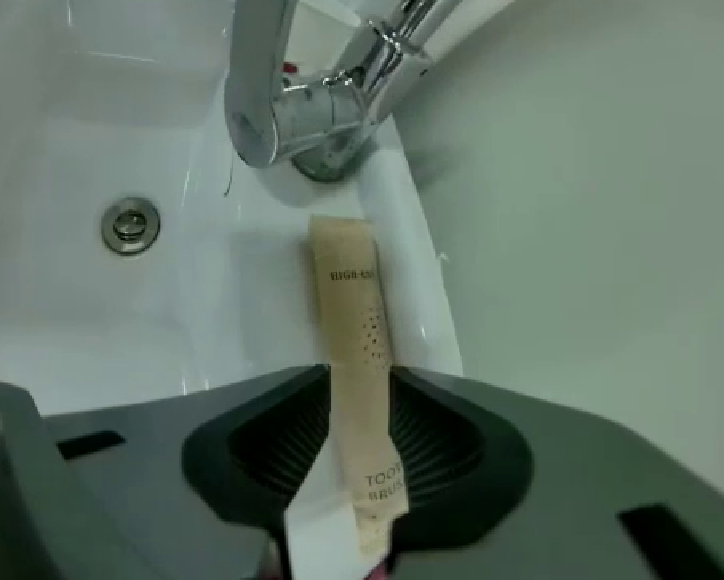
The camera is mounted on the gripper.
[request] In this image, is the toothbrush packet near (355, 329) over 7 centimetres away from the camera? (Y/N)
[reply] Y.
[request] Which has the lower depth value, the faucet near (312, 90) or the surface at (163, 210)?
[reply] faucet near (312, 90)
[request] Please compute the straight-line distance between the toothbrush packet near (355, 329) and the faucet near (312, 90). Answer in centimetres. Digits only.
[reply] 12.2
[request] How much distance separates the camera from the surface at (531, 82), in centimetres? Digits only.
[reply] 18.8
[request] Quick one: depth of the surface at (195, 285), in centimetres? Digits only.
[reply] 18.7
